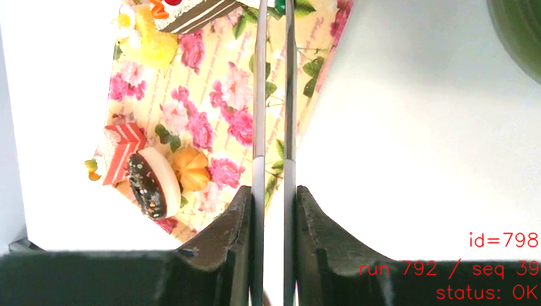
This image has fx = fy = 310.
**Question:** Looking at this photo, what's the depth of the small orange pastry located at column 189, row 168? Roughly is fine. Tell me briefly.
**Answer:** About 29 cm.

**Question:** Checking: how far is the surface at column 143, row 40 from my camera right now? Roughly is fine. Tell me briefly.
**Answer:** The depth is 26 cm.

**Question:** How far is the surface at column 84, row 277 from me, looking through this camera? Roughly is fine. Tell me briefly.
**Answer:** Roughly 3 cm.

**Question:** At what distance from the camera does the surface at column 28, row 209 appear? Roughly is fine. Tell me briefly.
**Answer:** It's roughly 51 cm from the lens.

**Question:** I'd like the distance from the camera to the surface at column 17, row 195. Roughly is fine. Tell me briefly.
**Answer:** About 57 cm from the camera.

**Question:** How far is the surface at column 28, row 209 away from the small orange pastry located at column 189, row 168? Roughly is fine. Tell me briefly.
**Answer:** About 40 cm.

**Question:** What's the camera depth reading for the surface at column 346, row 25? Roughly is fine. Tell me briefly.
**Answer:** It's roughly 21 cm from the lens.

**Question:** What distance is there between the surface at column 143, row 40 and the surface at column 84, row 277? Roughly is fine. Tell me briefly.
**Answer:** 27 cm or so.

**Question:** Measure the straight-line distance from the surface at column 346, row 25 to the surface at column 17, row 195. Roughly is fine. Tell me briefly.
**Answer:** That's roughly 64 cm.

